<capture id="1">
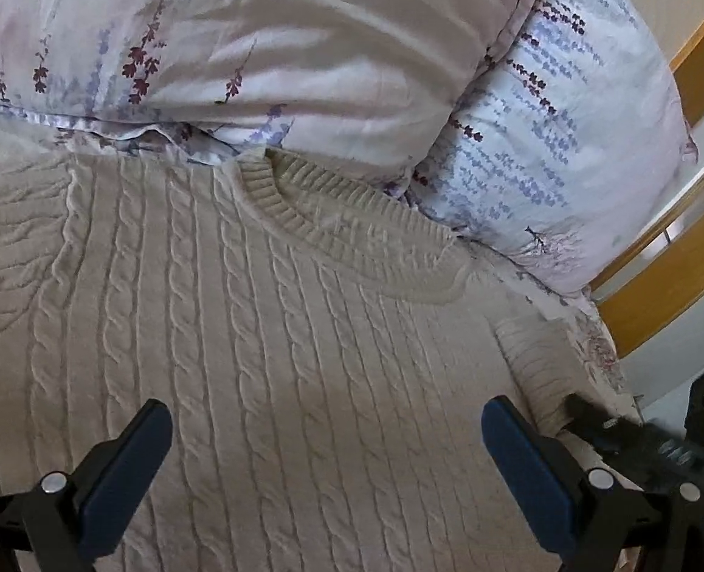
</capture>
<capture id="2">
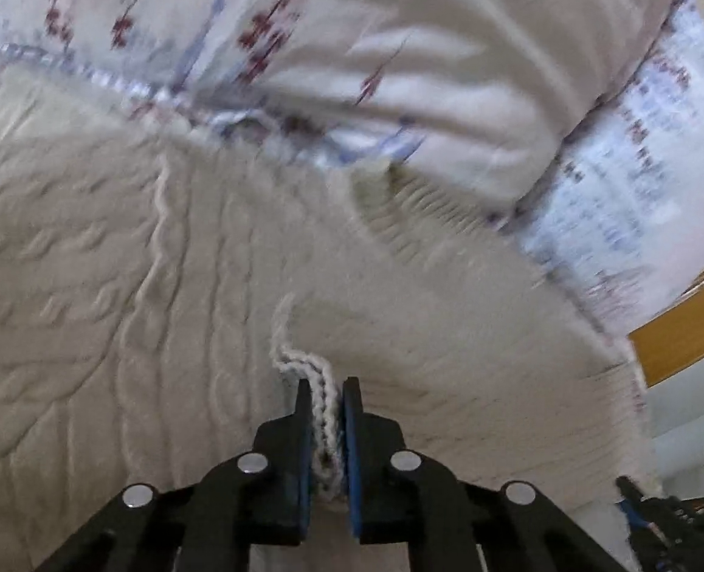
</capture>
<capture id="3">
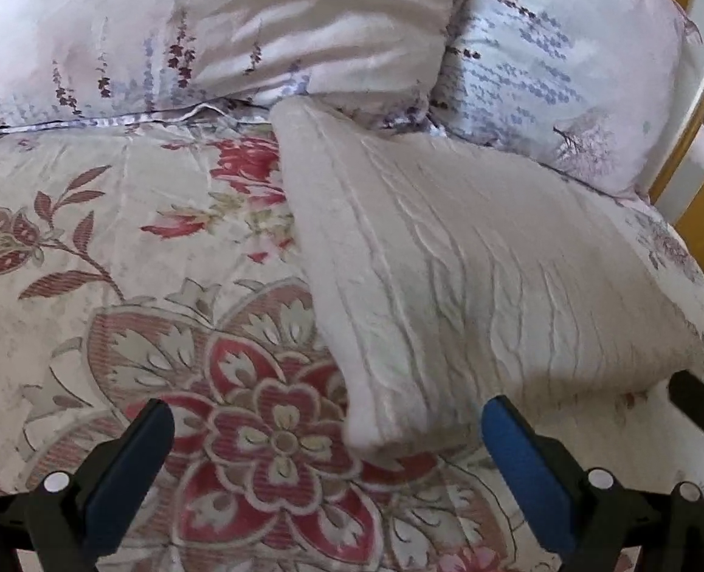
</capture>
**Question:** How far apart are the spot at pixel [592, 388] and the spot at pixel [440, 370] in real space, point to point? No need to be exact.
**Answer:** 3 in

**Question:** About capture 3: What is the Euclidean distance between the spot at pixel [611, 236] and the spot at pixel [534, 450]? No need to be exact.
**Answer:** 7 in

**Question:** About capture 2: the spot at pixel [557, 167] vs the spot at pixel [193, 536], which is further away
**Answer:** the spot at pixel [557, 167]

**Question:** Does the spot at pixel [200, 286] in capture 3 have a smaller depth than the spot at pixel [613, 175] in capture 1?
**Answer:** yes

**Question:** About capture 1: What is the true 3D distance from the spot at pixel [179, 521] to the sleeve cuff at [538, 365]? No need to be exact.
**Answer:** 10 in

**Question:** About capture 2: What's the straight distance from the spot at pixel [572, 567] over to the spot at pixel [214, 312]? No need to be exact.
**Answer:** 5 in

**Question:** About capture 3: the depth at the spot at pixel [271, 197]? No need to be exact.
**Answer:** 8 in

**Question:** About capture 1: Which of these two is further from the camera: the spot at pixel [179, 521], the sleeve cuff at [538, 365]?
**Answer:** the sleeve cuff at [538, 365]

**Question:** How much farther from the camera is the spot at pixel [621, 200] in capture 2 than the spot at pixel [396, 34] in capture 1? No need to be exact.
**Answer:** 3 in

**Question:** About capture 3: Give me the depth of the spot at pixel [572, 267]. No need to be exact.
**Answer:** 6 in

